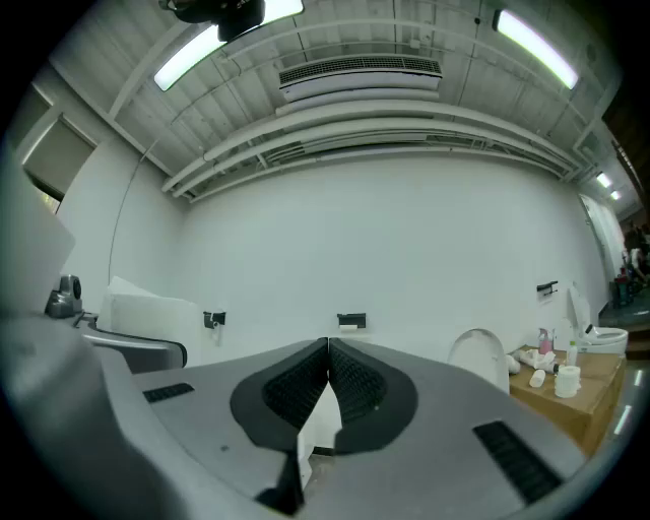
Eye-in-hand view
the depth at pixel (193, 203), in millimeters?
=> Looks like 1934 mm.
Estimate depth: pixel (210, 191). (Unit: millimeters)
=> It's roughly 1741 mm from the lens.
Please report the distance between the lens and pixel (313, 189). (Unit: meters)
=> Estimated at 1.379 m.
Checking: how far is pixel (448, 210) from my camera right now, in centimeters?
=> 103.3 cm from the camera.
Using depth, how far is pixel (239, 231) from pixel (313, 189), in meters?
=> They're about 0.869 m apart.
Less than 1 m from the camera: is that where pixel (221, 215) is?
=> No
